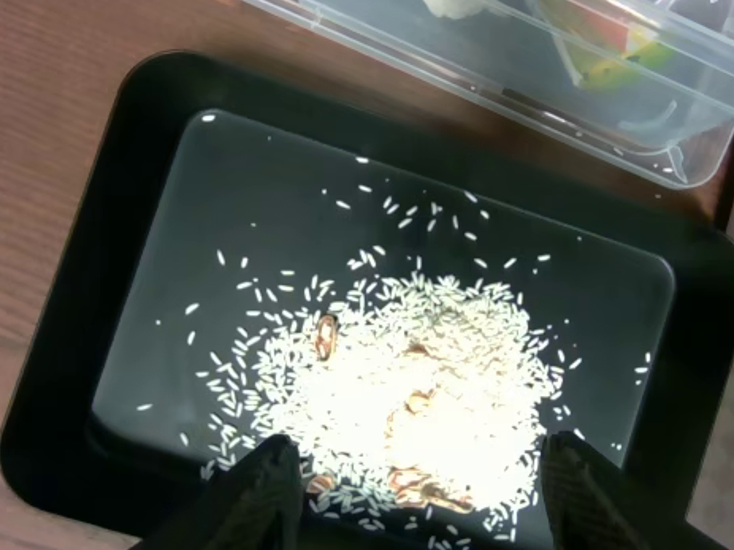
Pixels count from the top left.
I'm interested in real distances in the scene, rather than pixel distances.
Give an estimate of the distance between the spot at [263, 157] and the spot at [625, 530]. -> Approximately 22.0 centimeters
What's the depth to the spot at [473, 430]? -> Approximately 23.8 centimeters
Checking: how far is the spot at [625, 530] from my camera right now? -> Approximately 5.8 centimeters
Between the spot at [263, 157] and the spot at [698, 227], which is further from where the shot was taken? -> The spot at [263, 157]
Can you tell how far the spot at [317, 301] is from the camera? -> Approximately 24.3 centimeters
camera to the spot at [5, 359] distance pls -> Approximately 25.0 centimeters
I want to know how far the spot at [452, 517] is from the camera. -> Approximately 23.9 centimeters
